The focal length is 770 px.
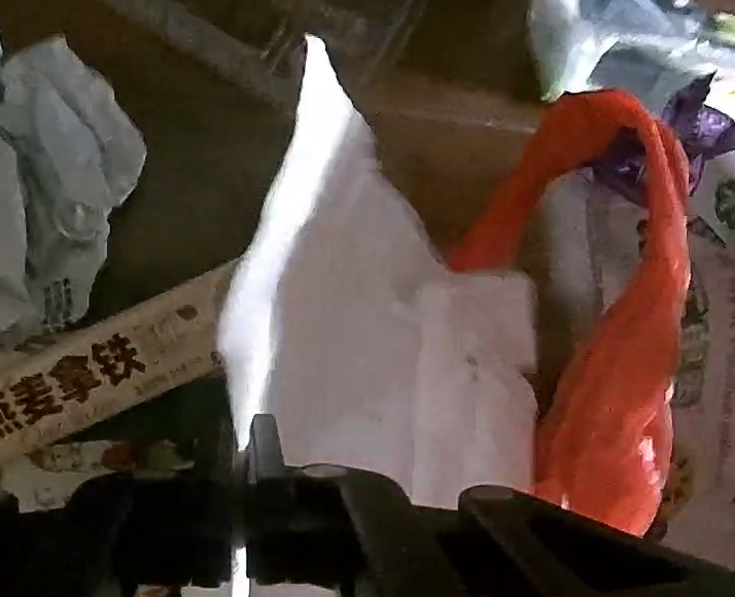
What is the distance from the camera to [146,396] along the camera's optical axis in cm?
21.5

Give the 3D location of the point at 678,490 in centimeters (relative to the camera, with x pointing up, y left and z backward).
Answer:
(-6.1, -10.1, -22.8)

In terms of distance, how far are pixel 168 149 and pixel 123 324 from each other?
6.5 cm

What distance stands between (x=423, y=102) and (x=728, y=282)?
0.12 m

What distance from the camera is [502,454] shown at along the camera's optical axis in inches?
7.92

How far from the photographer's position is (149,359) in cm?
21.3

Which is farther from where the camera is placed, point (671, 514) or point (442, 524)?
point (671, 514)

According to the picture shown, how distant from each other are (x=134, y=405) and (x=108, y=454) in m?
0.02

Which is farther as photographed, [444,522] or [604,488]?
[604,488]

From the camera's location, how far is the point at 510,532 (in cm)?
8.7

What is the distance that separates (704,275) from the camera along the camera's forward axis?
22.0 cm

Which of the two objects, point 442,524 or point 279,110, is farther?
point 279,110

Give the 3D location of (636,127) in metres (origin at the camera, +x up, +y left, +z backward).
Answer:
(0.044, -0.074, -0.196)

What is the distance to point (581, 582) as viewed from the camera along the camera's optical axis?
7.5 cm

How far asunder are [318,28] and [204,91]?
43 mm

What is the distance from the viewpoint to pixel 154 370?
0.703ft

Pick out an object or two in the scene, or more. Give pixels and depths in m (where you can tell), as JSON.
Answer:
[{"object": "white napkin", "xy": [347, 286]}, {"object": "orange plastic bag", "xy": [625, 308]}, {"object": "printed carton", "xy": [37, 400], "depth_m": 0.206}]

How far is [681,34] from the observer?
0.27 m
